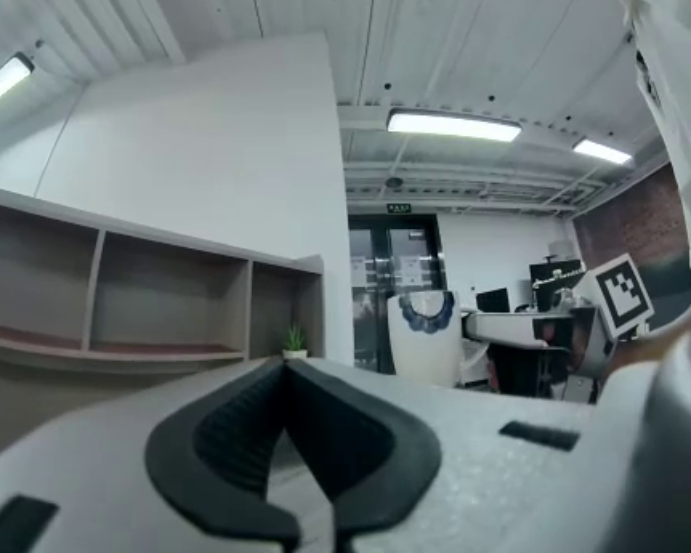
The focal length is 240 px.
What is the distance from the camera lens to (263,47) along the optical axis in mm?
1055

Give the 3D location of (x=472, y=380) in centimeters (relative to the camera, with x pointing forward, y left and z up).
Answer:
(347.2, -190.0, -154.0)

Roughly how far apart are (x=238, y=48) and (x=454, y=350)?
6.144 ft

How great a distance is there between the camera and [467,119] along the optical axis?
1.587 metres

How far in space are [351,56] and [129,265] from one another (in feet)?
6.466

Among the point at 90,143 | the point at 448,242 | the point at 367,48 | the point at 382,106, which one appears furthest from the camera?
the point at 448,242

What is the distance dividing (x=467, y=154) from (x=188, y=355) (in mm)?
3392

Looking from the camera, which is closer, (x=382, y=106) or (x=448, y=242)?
(x=382, y=106)

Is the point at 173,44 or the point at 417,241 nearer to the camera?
the point at 173,44

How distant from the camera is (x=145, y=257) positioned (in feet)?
1.390

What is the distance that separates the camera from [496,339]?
0.760 ft

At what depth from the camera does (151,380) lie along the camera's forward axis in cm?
40.4

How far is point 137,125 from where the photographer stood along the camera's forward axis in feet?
2.805

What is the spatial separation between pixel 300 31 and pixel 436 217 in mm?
3412

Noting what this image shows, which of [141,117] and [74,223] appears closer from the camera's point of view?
[74,223]

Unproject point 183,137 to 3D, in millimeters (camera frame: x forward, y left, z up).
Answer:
(882, 771, 686)

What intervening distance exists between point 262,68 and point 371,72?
3.190ft

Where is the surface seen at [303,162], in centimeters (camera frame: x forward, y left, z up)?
(93.1, 16.1, 47.8)

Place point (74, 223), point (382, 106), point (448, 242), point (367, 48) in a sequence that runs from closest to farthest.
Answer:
point (74, 223) → point (367, 48) → point (382, 106) → point (448, 242)

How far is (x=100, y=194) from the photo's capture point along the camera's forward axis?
0.769m

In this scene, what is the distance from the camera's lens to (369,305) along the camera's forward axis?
3706mm

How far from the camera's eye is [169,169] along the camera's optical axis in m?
0.845

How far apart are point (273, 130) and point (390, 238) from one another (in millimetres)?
3164
